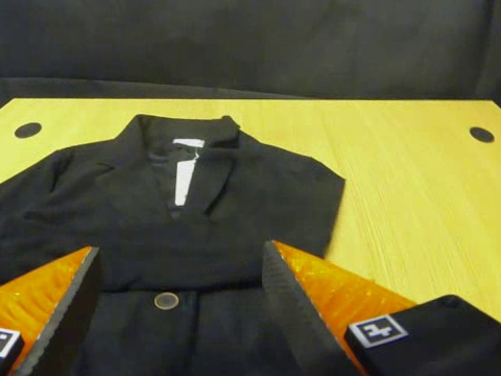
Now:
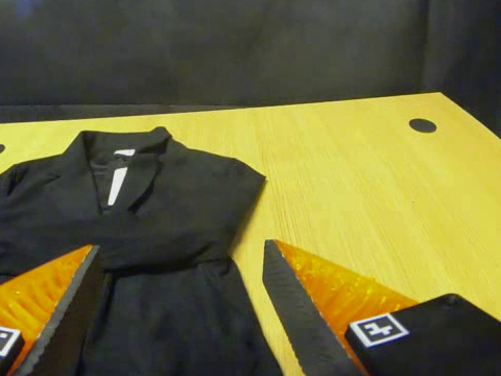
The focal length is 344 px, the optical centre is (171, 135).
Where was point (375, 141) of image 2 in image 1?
[440, 147]
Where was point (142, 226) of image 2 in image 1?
[223, 233]
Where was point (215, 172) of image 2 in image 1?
[294, 173]
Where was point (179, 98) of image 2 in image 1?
[229, 82]
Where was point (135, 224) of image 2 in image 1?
[213, 230]
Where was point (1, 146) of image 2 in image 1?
[36, 125]
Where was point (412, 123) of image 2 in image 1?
[473, 132]
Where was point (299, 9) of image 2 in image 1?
[367, 2]
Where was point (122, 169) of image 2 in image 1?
[187, 163]
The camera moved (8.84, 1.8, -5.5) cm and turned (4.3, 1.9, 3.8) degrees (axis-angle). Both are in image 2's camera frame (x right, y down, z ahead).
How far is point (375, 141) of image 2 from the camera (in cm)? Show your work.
Same point in image 1: (440, 147)
Lens distortion: too large to triangulate
Depth by eye ≈ 51.3 cm
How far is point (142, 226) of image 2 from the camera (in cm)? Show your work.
Same point in image 1: (223, 233)
Lens distortion: too large to triangulate
Depth by eye ≈ 40.1 cm
